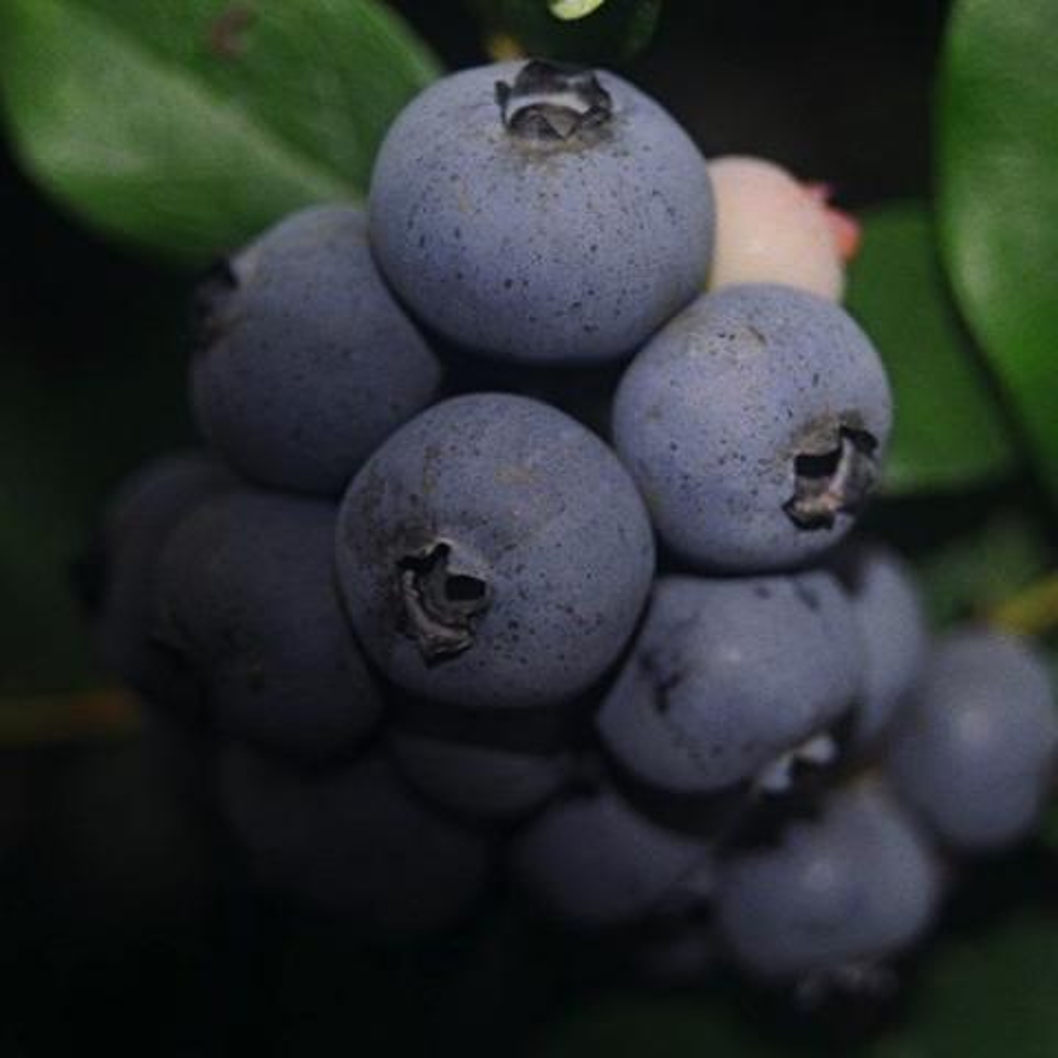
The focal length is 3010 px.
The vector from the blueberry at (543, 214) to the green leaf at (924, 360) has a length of 3.6 centimeters.
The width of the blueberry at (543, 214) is 1.6 centimeters.
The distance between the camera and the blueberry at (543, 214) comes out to 13.6 centimeters.
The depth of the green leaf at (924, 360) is 16.4 centimeters.
